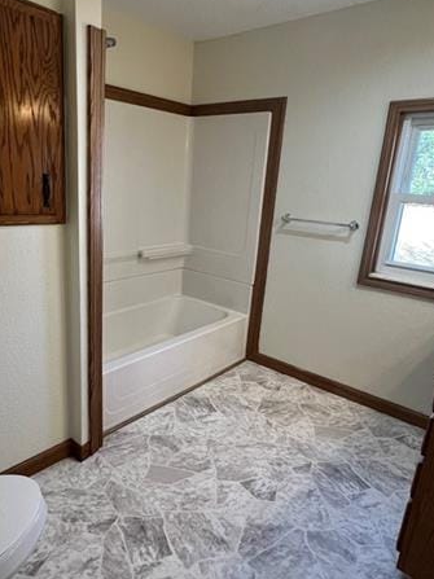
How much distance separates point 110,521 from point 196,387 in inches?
46.4

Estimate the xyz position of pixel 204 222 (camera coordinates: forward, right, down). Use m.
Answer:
(3.22, -0.13, -0.55)

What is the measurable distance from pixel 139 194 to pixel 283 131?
1106 millimetres

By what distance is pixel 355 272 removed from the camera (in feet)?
8.47

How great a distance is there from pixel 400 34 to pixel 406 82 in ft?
0.83

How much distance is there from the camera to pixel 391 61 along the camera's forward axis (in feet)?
7.49

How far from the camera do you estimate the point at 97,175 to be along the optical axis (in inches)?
64.6

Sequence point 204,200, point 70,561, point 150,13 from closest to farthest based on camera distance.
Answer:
point 70,561 < point 150,13 < point 204,200

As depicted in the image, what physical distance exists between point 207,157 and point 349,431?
218cm

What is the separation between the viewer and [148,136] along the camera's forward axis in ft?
9.36

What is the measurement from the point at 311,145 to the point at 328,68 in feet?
1.48

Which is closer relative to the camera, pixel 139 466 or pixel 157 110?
pixel 139 466

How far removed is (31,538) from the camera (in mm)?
1059

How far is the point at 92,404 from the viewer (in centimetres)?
188

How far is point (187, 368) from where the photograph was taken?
258cm

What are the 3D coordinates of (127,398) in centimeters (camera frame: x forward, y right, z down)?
(218, -52, 62)

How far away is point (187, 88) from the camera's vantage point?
121 inches

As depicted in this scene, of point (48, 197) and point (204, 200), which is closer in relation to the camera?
point (48, 197)

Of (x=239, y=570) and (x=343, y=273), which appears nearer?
(x=239, y=570)

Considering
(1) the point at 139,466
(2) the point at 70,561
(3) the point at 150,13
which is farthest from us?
(3) the point at 150,13

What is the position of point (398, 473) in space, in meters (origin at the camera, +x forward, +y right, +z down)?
(2.09, 0.91, 0.94)

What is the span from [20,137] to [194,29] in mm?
1920

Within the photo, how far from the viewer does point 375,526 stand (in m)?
1.74
